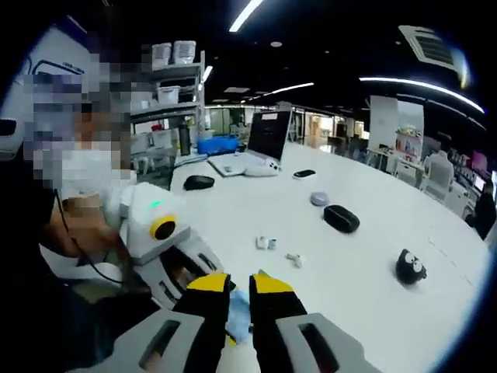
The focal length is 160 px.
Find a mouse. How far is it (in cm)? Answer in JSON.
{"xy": [199, 183], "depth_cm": 49.2}
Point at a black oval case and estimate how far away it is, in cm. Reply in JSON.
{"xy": [341, 218], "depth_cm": 29.5}
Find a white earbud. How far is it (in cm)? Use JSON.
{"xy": [293, 258], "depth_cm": 23.6}
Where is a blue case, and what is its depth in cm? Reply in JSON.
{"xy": [239, 312], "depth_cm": 12.9}
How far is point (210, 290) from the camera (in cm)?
7.9
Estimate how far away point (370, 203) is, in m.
0.40
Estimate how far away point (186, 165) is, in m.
0.79
